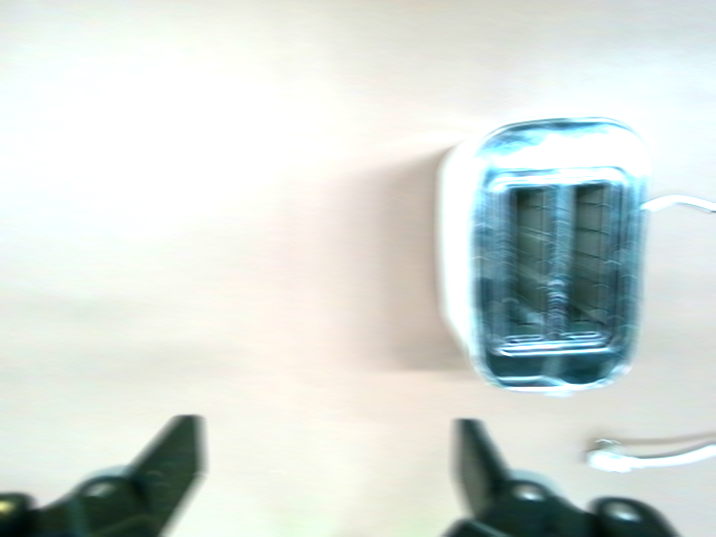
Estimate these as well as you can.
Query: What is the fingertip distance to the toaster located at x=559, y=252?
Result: 30.6 cm.
